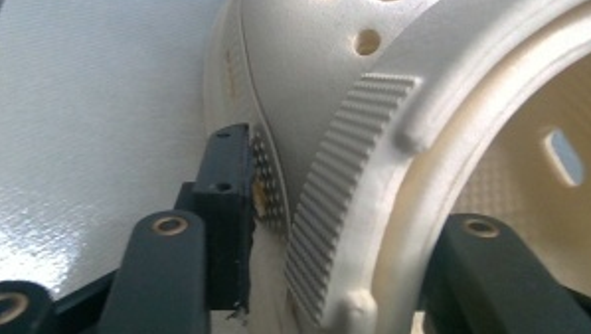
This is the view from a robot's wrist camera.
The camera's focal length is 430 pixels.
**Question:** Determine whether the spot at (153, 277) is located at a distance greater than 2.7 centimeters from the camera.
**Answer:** yes

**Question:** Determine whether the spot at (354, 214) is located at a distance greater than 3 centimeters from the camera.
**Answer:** yes

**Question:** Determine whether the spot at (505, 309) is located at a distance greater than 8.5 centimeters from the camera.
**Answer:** no

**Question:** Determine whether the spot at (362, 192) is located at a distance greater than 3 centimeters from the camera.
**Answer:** yes

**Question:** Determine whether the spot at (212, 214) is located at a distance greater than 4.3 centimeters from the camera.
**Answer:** yes

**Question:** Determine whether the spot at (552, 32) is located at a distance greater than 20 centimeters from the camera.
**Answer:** no

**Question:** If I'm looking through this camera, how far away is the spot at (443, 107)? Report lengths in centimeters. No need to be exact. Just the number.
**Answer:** 7

